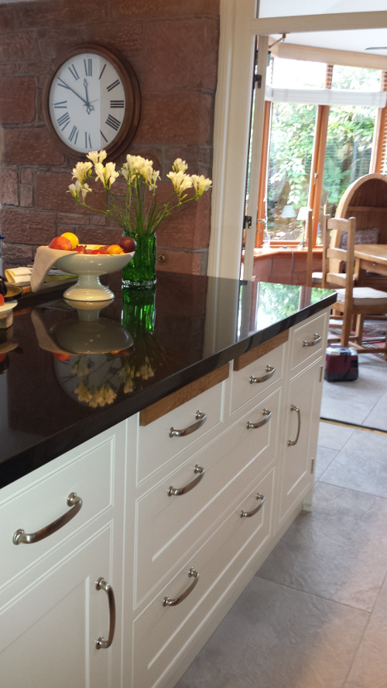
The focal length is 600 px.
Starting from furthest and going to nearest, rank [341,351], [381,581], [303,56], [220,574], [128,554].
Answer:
[303,56], [341,351], [381,581], [220,574], [128,554]

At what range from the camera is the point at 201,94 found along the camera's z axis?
2.80 meters

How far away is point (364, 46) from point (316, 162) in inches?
45.4

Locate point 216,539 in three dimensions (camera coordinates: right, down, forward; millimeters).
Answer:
(57, 485, 1495)

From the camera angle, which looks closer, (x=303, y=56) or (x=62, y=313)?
(x=62, y=313)

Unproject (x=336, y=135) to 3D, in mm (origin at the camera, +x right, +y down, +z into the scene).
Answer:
(1508, -2207, 6371)

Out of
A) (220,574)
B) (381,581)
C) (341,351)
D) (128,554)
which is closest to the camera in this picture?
(128,554)

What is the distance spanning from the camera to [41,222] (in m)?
3.27

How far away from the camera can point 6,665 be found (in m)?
0.81

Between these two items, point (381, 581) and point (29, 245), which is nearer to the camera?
point (381, 581)

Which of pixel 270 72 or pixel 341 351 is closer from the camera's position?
pixel 341 351

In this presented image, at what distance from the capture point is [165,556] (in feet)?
4.08

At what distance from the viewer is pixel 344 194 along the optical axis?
572 cm

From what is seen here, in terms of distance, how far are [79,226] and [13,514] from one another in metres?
2.57

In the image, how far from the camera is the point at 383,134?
21.3 feet

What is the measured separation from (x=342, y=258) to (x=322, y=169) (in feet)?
6.98

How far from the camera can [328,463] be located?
2.82m

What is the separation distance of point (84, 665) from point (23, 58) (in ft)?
9.88

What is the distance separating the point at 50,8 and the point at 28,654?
3072 millimetres

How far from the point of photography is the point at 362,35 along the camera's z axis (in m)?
5.73

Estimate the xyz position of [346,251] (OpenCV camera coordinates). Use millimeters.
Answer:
(1149, -692, 4535)

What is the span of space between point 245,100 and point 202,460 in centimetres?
215

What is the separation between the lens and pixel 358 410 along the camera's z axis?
11.6ft
